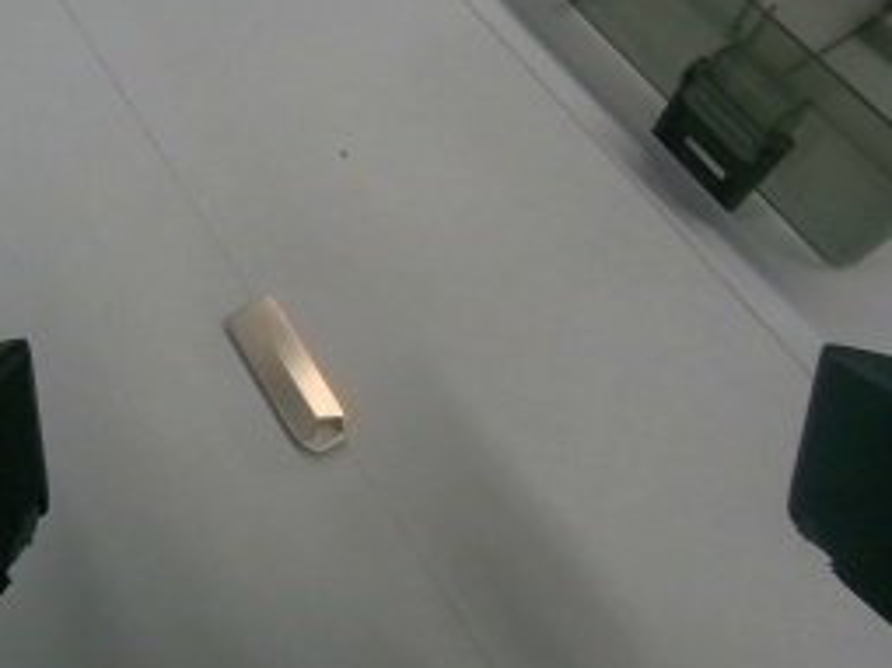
**Question:** How big is the USB drive at pixel (x=288, y=372) along its longest side?
**Answer:** 3.9 cm

**Question:** Determine the physical width of the USB drive at pixel (x=288, y=372).
**Answer:** 1.3 cm

